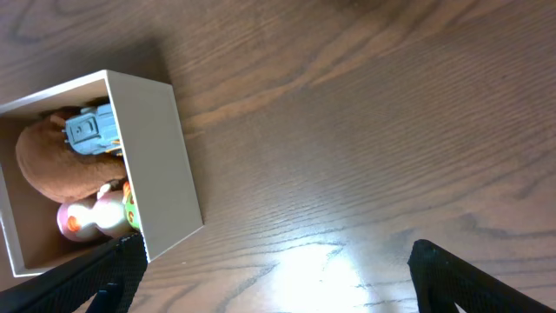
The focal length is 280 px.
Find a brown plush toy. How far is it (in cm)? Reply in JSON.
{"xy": [66, 174], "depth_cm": 31.9}
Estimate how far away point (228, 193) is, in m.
0.35
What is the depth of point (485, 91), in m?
0.27
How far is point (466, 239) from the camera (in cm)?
28.6
